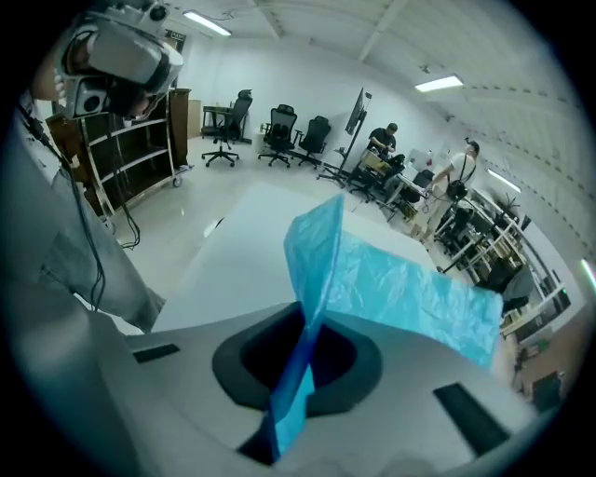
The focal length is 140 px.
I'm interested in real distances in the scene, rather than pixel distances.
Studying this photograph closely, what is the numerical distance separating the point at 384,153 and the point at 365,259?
2960mm

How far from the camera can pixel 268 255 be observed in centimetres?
23.2

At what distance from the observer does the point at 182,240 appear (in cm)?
96.7

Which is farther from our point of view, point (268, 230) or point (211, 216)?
point (211, 216)

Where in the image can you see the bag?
(313, 279)

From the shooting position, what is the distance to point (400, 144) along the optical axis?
2.53m

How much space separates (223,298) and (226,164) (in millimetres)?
2452

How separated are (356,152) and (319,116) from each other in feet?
3.84

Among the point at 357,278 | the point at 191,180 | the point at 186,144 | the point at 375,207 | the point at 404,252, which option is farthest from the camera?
the point at 375,207

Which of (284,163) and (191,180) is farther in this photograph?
(284,163)

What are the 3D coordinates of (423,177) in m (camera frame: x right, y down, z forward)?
(2.657, -1.261, 2.291)

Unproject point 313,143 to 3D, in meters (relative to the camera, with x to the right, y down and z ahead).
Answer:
(0.289, -1.951, 2.640)

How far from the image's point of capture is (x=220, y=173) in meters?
1.75

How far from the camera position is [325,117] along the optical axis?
2.54 meters

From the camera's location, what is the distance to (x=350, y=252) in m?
0.27

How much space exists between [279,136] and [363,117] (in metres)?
1.55

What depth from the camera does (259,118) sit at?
8.542 ft

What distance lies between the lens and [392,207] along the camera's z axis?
9.102 feet
